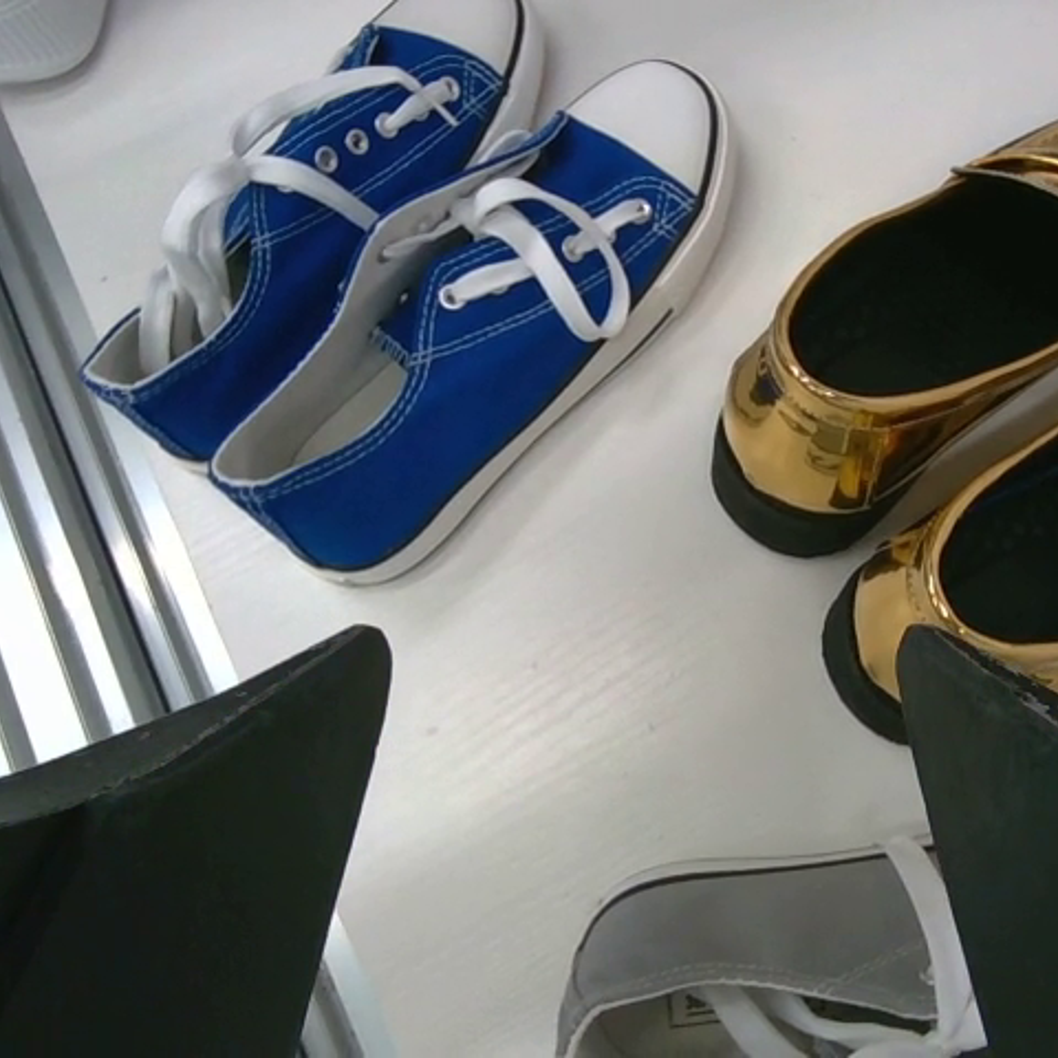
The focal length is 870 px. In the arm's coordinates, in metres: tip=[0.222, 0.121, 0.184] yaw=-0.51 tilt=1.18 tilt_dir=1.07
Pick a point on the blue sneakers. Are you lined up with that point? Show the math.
Blue sneakers: at (397, 287)
Going straight down, the gripper lands at: (661, 736)
Gap right in the picture ≈ -0.092 m
Gap up in the picture ≈ 0.149 m
Picture right, in the arm's axes = (cos(yaw), sin(yaw)) = (cos(-0.51), sin(-0.51)) = (0.873, -0.488)
Picture up, in the arm's axes = (-sin(yaw), cos(yaw)) = (0.488, 0.873)
Move = gap right · picture right + gap up · picture up = -0.092 · (0.873, -0.488) + 0.149 · (0.488, 0.873) = (-0.008, 0.175) m
Target = tip + move = (0.222, 0.121) + (-0.008, 0.175) = (0.214, 0.296) m
Length of the move = √((-0.008)² + 0.175²) = 0.175 m
Lined up (within 0.02 m)? 0.175 ≥ 0.02, so no
